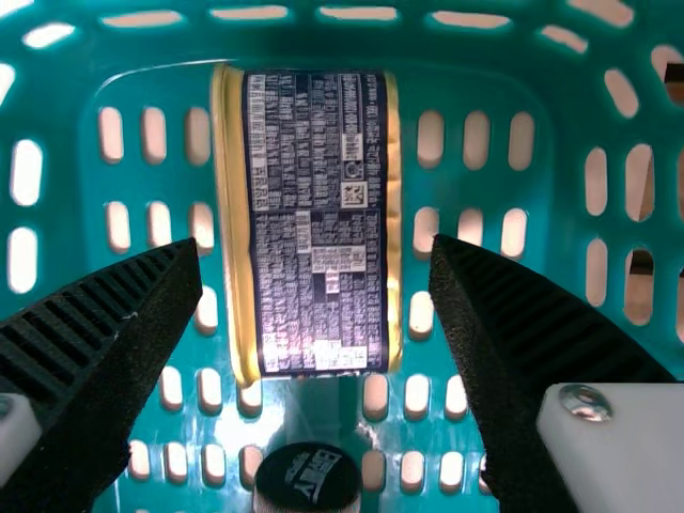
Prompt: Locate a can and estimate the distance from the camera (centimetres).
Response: x=322, y=224, 11.5 centimetres

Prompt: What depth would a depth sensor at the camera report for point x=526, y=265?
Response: 16.9 centimetres

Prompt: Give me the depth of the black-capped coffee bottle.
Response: 14.9 centimetres

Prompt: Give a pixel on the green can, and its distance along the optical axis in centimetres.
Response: I can't tell, because I don't see any green can.

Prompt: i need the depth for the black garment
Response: I don't see a black garment.

